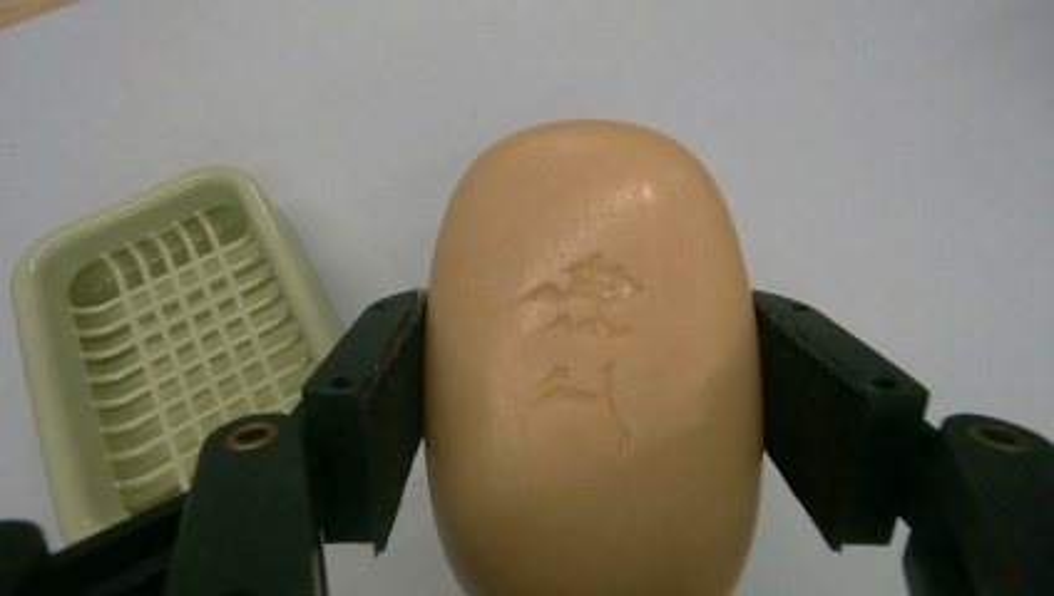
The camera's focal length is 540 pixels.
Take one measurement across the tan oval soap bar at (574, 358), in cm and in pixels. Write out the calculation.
Real span ≈ 5.2 cm
Edges: (426, 358), (756, 358)
Apparent span = 756 - 426 = 330 px
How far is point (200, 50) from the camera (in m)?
0.273
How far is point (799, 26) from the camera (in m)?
0.270
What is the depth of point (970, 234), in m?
0.215
